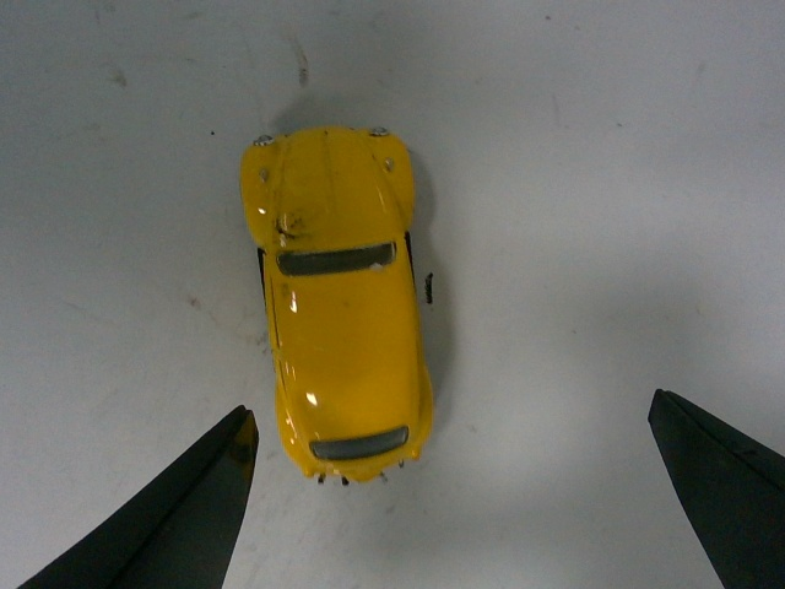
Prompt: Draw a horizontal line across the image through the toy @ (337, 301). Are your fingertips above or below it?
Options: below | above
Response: below

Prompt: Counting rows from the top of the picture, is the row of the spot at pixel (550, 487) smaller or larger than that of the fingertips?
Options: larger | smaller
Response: larger

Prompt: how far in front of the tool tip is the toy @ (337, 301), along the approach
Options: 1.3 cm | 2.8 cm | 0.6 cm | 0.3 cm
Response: 2.8 cm

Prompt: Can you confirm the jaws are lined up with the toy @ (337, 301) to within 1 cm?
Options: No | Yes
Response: No

